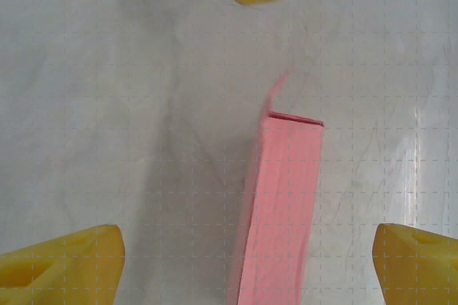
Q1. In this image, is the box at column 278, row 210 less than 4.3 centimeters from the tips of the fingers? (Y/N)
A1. N

